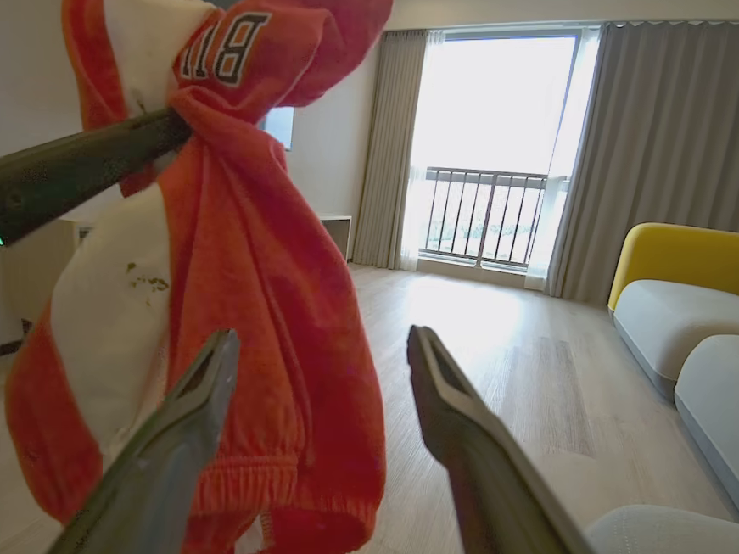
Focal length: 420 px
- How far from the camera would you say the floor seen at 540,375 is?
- roughly 169.1 centimeters
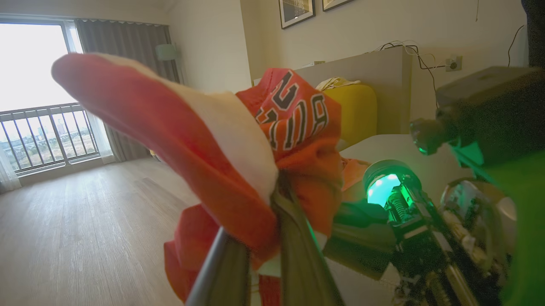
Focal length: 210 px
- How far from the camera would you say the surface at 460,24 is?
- roughly 117.0 centimeters
